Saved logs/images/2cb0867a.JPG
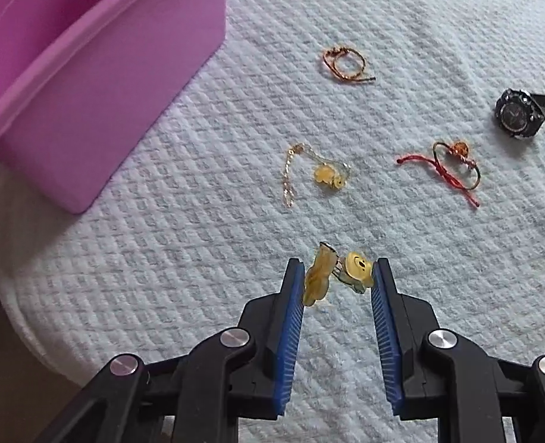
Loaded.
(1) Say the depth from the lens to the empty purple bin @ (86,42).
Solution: I'd say 226 mm.
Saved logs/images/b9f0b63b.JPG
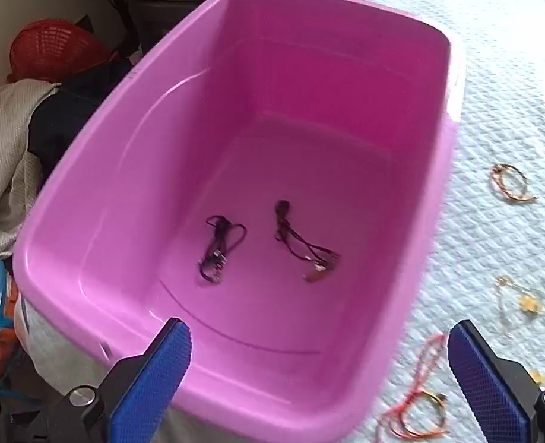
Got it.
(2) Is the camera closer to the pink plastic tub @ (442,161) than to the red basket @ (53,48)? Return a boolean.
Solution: true
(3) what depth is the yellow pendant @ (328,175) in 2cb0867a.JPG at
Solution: About 362 mm from the camera.
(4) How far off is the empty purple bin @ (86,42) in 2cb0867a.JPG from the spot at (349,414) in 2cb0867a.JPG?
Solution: 365 mm
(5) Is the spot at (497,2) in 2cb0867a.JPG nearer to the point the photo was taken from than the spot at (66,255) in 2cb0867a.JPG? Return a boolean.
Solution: false
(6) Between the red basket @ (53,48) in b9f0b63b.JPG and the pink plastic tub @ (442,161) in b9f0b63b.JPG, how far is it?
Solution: Roughly 1020 mm.
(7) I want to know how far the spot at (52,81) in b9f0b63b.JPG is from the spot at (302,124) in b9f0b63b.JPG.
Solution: Close to 812 mm.
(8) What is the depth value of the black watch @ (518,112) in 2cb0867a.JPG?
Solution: Estimated at 360 mm.
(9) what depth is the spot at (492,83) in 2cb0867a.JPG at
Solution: I'd estimate 410 mm.
